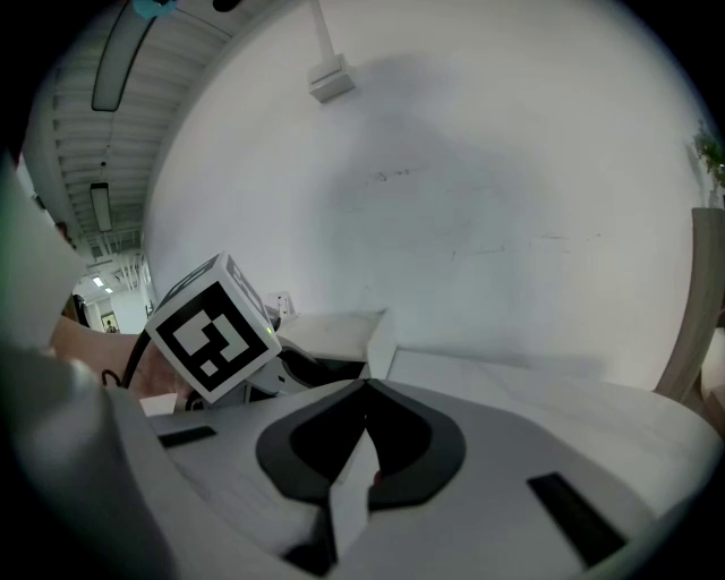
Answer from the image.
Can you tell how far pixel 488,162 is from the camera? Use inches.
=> 7.5 in
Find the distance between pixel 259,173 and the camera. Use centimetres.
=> 33.6 cm
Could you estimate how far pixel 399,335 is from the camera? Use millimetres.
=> 318 mm
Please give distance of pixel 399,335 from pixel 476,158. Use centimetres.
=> 33.3 cm
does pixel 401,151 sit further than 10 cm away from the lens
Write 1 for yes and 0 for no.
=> 1
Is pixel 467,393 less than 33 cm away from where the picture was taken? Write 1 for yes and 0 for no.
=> 1
